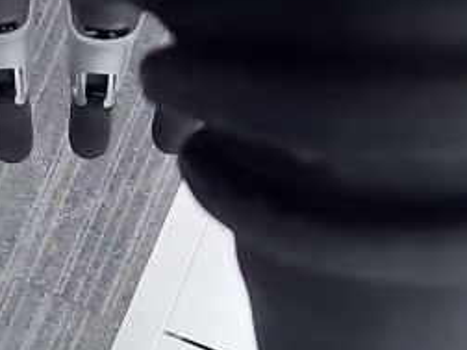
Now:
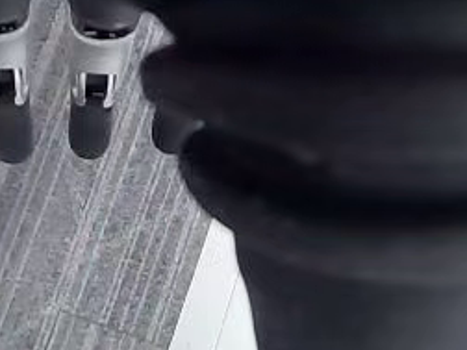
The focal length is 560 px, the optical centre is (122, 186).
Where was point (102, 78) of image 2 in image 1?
on the gripper
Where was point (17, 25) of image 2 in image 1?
on the gripper
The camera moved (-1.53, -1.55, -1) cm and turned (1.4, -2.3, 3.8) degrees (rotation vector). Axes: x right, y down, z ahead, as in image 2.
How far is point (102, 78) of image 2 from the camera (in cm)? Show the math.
In image 1: it moves with the camera, so can't triangulate
Estimated depth ≈ 17.5 cm
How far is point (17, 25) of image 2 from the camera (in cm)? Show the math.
In image 1: it moves with the camera, so can't triangulate
Estimated depth ≈ 17.4 cm
